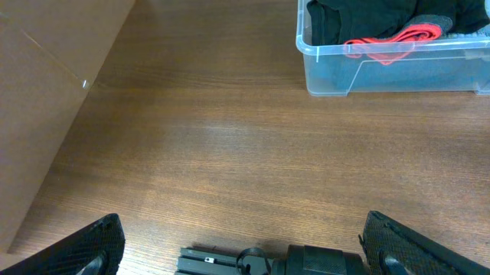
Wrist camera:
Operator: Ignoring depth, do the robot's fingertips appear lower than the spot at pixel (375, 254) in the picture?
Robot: No
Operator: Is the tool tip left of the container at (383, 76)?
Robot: Yes
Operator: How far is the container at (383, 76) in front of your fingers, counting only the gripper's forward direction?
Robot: 13.3 inches
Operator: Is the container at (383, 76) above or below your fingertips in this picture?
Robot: Above
